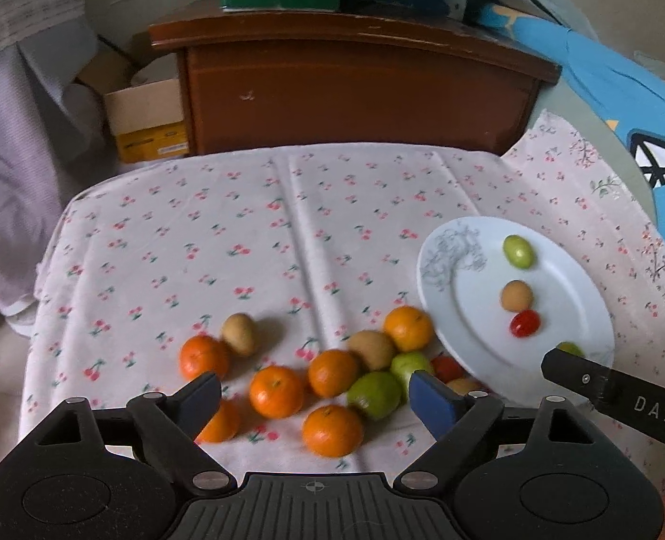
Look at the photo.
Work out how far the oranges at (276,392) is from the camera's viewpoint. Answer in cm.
The depth is 19.5 centimeters.
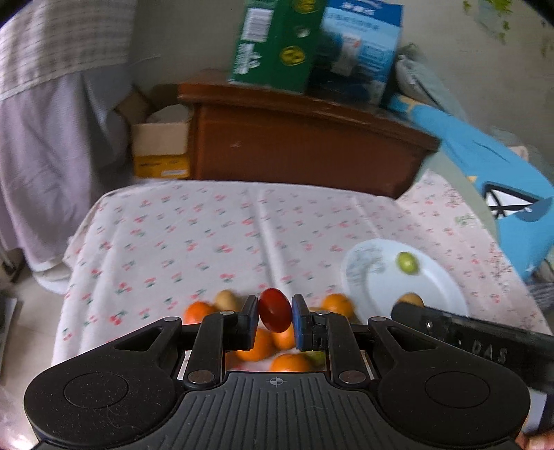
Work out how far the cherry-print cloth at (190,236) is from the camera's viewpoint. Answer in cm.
The depth is 32.2 centimeters.
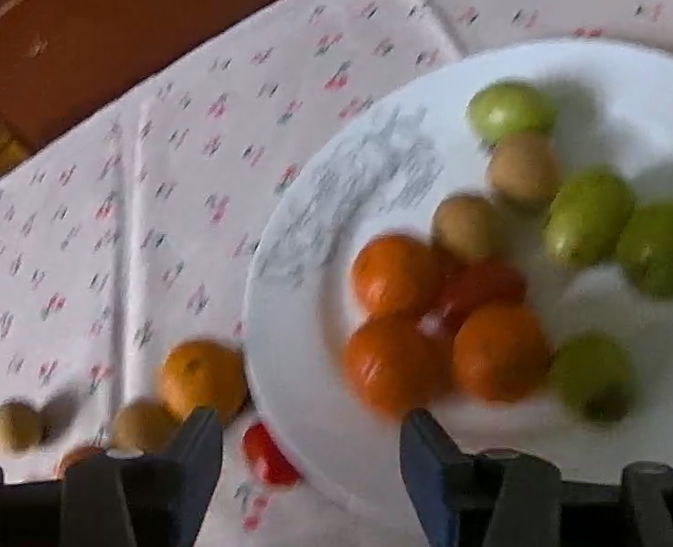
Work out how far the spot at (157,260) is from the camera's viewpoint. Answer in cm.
The depth is 33.1 centimeters.
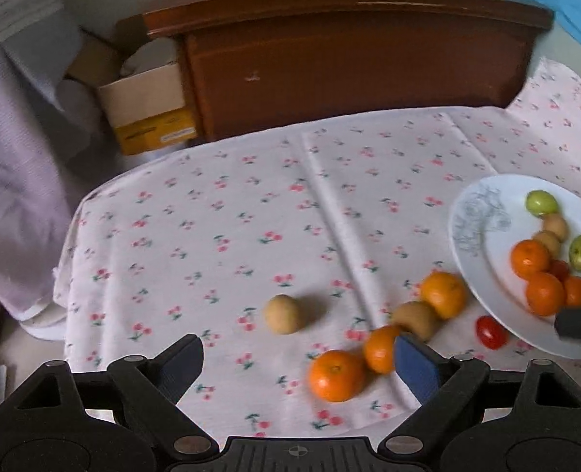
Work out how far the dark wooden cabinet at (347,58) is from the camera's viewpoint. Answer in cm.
The depth is 36.3 centimeters.
